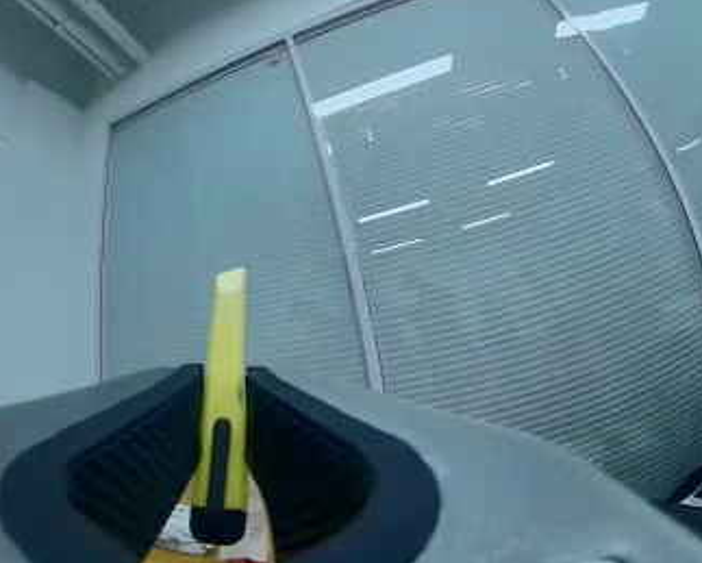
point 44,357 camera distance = 972 mm
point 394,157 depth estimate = 1036 mm
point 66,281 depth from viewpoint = 1123 mm
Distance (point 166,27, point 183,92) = 597 mm
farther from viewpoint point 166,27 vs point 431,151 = point 166,27
